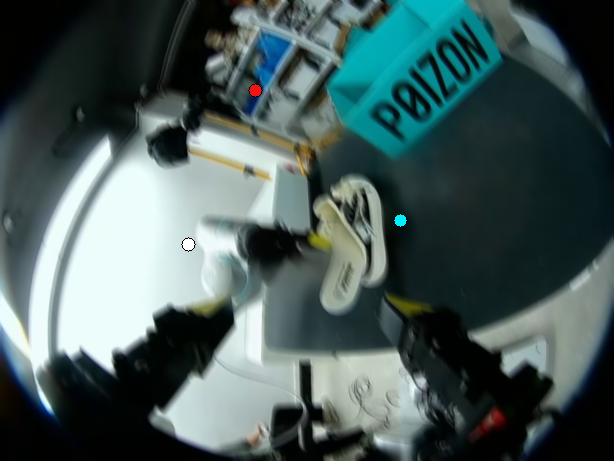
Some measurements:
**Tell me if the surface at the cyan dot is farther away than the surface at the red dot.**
no

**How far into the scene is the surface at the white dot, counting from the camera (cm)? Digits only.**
157.9

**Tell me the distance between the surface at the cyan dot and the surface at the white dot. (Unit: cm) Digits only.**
175.6

